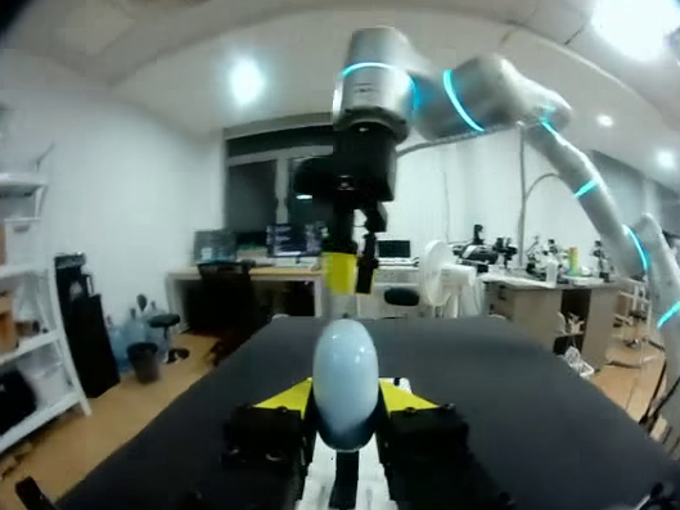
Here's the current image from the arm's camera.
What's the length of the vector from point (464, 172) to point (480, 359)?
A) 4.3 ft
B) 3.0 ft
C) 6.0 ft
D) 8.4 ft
D
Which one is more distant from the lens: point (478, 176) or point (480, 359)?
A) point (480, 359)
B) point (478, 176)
B
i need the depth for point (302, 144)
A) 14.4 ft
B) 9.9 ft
B
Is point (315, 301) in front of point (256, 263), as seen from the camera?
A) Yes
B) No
A
